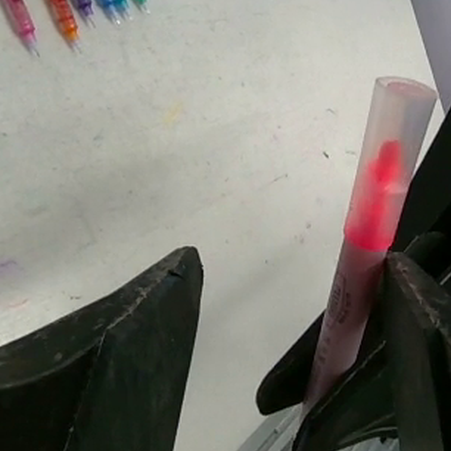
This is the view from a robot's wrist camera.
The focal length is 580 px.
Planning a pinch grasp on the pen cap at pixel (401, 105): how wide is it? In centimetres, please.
1.2 cm
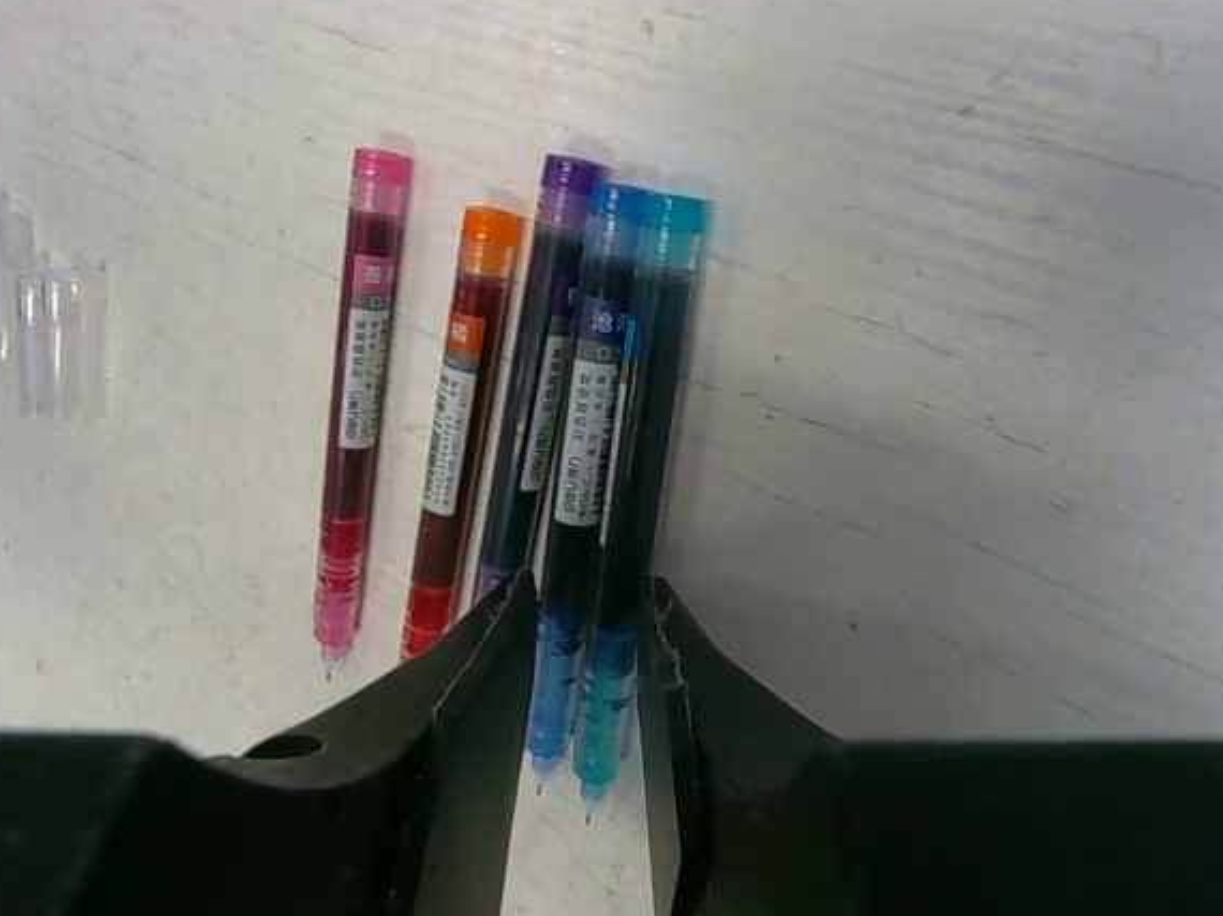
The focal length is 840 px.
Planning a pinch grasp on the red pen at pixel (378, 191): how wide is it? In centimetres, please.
1.0 cm
